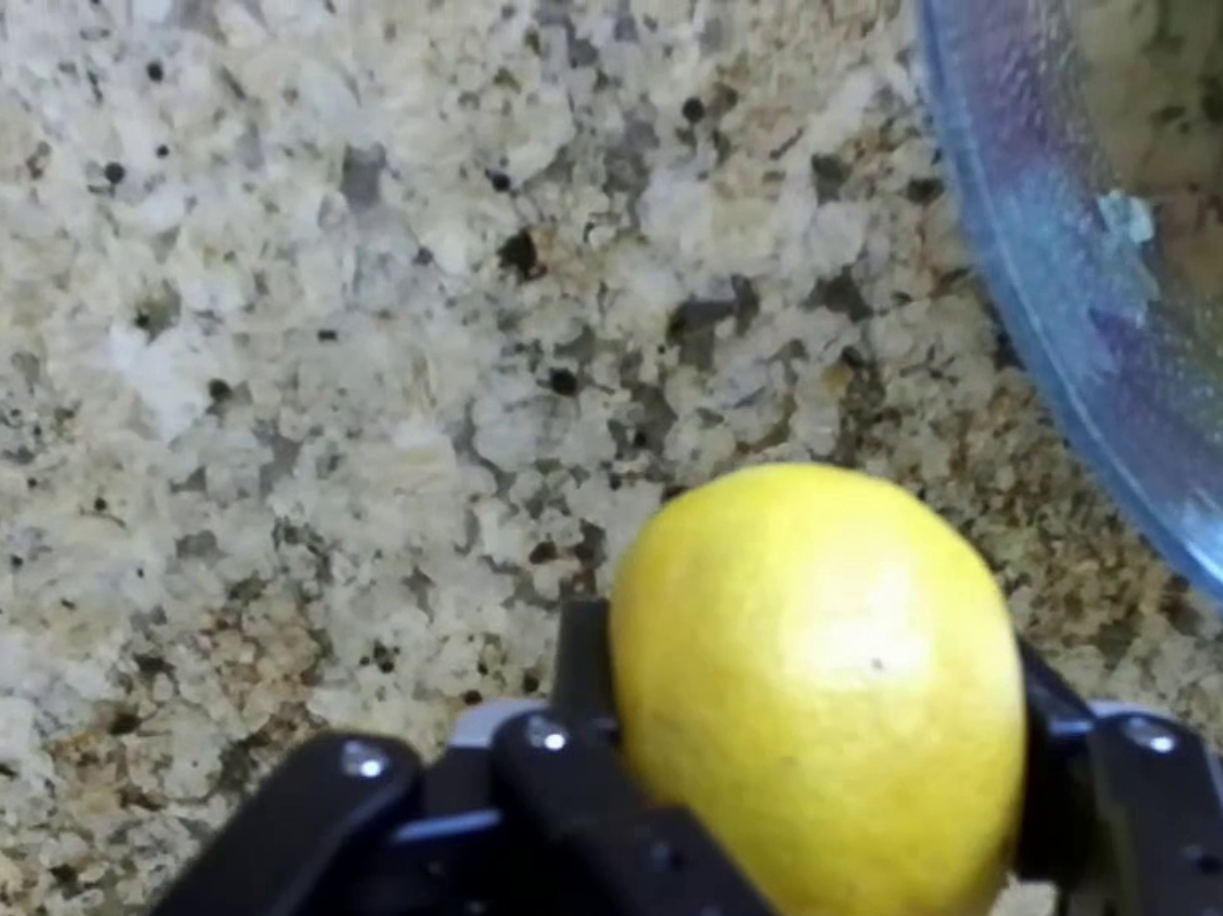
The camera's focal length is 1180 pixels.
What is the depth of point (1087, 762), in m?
0.12
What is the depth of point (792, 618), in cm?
13.3
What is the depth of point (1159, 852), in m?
0.10
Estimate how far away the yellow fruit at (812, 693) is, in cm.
13.7
